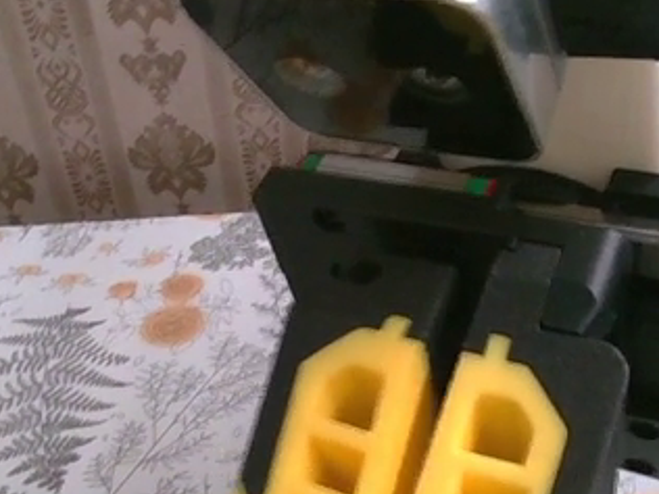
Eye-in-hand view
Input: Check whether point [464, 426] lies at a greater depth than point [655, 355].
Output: No
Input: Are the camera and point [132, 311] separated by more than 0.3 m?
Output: Yes
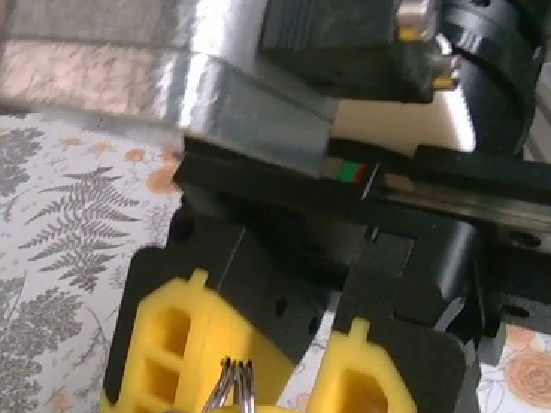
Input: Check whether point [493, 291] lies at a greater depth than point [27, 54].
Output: Yes
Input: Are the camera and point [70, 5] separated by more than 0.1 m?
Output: No
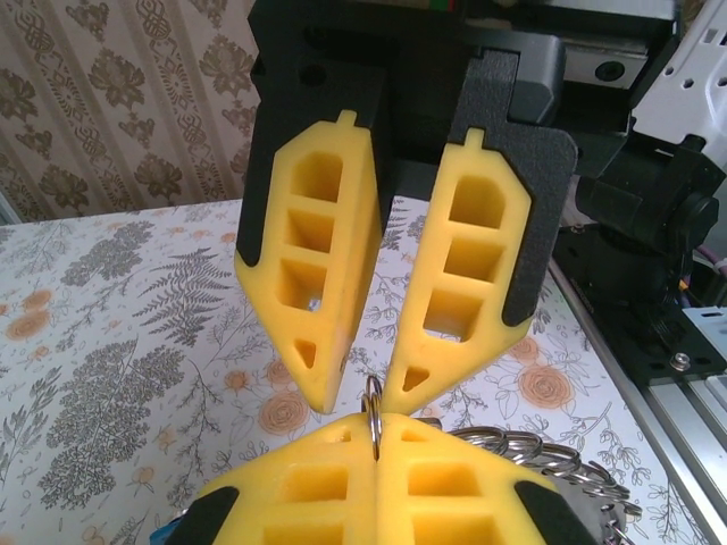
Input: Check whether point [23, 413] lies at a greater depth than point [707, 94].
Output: Yes
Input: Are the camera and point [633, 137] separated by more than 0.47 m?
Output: No
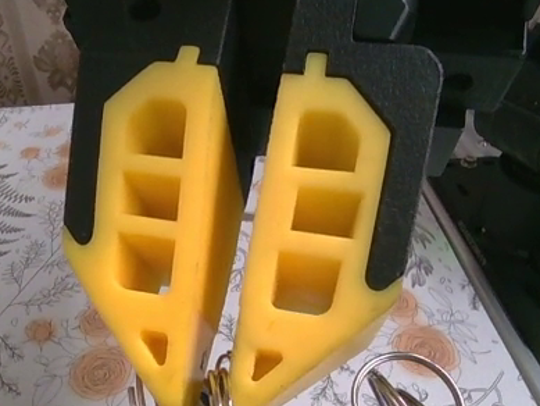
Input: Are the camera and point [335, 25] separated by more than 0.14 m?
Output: No
